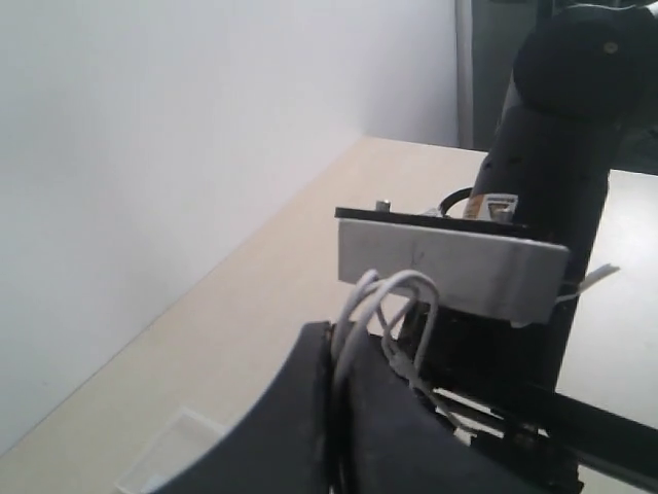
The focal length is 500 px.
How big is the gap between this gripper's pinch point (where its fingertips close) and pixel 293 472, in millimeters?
58

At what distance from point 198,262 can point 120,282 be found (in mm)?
143

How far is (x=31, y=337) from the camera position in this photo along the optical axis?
0.632m

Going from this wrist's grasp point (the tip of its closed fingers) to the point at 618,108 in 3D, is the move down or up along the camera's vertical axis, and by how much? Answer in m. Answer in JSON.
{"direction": "up", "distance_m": 0.089}

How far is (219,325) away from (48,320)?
0.223 m

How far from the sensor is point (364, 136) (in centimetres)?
119.1

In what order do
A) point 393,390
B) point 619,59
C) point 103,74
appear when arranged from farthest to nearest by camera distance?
point 103,74
point 619,59
point 393,390

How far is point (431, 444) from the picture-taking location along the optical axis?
6.9 centimetres

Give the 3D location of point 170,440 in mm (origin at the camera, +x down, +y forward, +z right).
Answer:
(260, 612, -188)

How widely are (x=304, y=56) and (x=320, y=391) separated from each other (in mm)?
929

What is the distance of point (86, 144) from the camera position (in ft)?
2.089

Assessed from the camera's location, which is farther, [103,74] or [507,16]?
[507,16]

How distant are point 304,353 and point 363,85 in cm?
109.9

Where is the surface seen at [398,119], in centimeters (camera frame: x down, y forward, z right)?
(-27.1, 131.9, 18.6)

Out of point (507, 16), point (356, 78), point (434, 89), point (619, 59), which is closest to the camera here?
point (619, 59)

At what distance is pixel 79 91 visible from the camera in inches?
24.20

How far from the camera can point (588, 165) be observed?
0.258 meters

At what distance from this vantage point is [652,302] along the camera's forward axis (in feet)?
2.150

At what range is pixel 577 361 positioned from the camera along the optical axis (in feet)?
1.984

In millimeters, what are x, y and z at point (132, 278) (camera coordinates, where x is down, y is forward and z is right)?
(78, 735, -282)

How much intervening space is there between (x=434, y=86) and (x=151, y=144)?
3.179ft

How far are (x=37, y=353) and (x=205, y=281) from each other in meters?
0.267

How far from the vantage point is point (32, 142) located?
58.3cm

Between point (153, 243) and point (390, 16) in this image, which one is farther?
point (390, 16)

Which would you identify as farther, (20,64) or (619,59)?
(20,64)

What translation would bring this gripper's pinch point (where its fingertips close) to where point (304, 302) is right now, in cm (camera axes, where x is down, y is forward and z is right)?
(8.6, 64.7, -3.5)

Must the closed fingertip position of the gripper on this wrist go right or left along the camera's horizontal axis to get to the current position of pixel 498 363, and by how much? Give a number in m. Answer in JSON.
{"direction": "right", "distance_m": 0.080}
